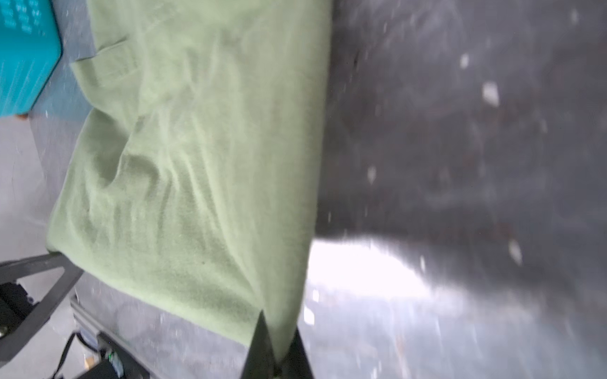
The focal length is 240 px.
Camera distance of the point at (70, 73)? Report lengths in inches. 10.9 in
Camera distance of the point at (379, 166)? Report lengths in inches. 4.6 in
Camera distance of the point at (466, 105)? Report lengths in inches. 3.8 in
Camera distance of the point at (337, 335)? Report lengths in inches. 5.9 in
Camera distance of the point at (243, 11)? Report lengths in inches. 4.7 in
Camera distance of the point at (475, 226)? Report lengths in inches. 4.1 in
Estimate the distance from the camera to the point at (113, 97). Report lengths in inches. 7.8 in
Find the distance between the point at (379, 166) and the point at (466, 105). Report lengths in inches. 1.5 in
